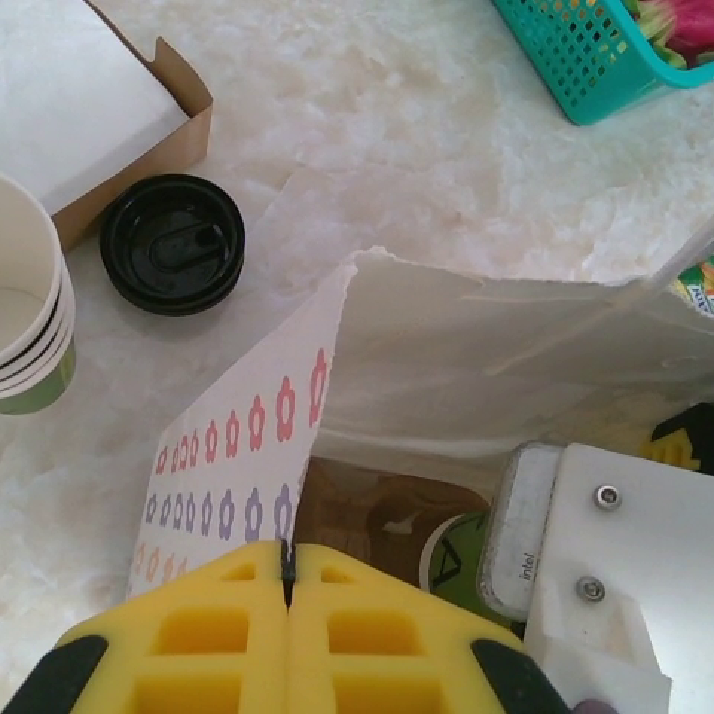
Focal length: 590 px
Compared with the right side of the image, does the left side show less or more of the black lid?
Options: less | more
more
If the black lid were pushed a little toward the right edge of the frame, would it get farther from the centre?
Options: yes | no
no
